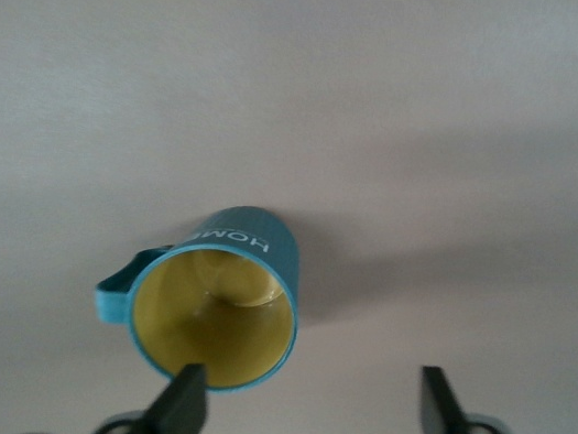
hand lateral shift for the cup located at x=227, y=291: left 7 cm
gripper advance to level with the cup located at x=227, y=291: 15 cm
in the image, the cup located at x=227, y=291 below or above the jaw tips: above
